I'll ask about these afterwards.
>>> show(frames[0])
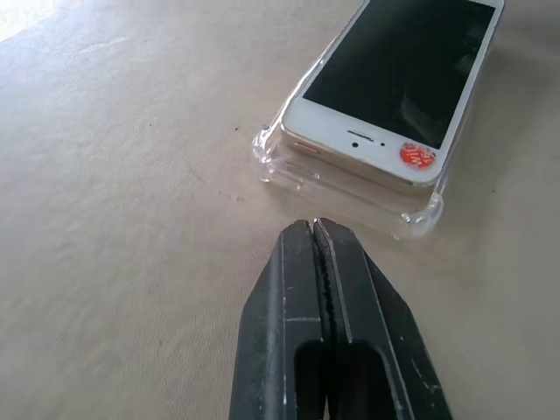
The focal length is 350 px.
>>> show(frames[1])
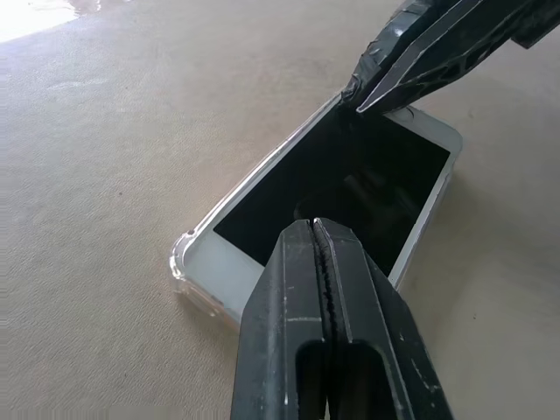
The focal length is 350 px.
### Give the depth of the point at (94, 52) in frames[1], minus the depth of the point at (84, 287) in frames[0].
7.3 centimeters.

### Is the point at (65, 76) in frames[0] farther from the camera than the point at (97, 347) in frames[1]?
Yep.

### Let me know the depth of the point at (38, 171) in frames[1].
Roughly 12.1 centimeters.

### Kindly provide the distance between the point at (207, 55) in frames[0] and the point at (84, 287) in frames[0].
Roughly 10.8 centimeters.

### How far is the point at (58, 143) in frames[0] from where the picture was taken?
Roughly 11.8 centimeters.

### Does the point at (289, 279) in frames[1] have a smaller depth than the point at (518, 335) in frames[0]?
Yep.

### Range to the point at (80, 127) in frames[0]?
Roughly 12.3 centimeters.

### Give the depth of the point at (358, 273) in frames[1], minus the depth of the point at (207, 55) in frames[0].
-8.3 centimeters.

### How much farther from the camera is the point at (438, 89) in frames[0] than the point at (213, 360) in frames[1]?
2.5 centimeters.

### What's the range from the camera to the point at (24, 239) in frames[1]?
Roughly 10.6 centimeters.

